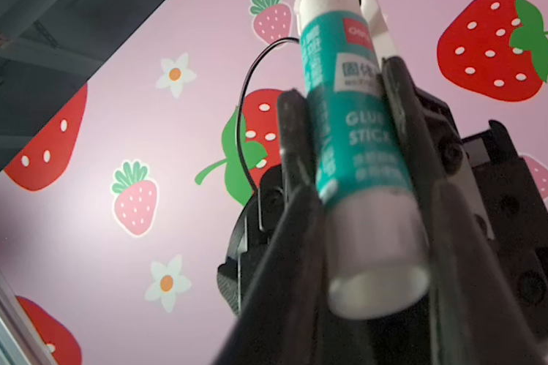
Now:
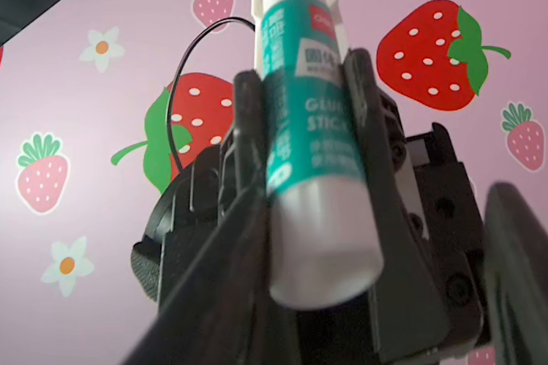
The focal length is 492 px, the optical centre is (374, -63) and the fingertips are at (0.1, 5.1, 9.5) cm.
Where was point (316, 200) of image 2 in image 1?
[363, 213]
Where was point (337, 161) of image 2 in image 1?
[381, 172]
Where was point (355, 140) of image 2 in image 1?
[398, 149]
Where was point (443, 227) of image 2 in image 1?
[508, 225]
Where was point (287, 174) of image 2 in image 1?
[334, 189]
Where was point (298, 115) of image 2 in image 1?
[340, 130]
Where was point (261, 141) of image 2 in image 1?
[308, 158]
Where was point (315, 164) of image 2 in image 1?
[360, 177]
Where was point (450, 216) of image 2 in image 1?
[515, 214]
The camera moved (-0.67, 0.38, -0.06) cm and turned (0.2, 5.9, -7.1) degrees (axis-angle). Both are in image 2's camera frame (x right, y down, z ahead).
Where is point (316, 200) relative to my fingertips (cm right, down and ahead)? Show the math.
Same point in image 1: (363, 213)
Lens distortion: small
Without the rotation = (363, 213) rotated by (-0.2, -5.9, 7.1) degrees = (277, 212)
Shift in x = 277 - 316 = -39 px
Pixels from centre = 277 - 374 = -97 px
Depth = (focal length × move right - pixels from centre × move ahead) / shift = (492 × (-0.67) - (-97) × (-0.06)) / (-39) = (-329.64 - 5.82) / (-39) = -335.46 / (-39) = 8.6 cm
Right of the camera ≈ -1.0 cm
Down from the camera ≈ 4.3 cm
From the fingertips = (right, down, depth) - fingertips = (-1.0, 4.3, 8.6) - (0.1, 5.1, 9.5) = (-1.1, -0.8, -0.9) cm
Would the fingertips close on that exact spot? maybe
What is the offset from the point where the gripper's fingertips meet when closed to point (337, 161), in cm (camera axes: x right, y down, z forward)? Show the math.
Same point in image 1: (381, 172)
Lens distortion: small
Without the rotation = (381, 172) rotated by (-0.2, -5.9, 7.1) degrees = (301, 172)
Shift in x = 301 - 337 = -36 px
Pixels from centre = 301 - 374 = -73 px
Depth = (focal length × move right - pixels from centre × move ahead) / shift = (492 × (-0.67) - (-73) × (-0.06)) / (-36) = (-329.64 - 4.38) / (-36) = -334.02 / (-36) = 9.3 cm
Right of the camera ≈ -0.7 cm
Down from the camera ≈ 3.9 cm
From the fingertips = (right, down, depth) - fingertips = (-0.7, 3.9, 9.3) - (0.1, 5.1, 9.5) = (-0.8, -1.2, -0.2) cm
Would the fingertips close on that exact spot? maybe
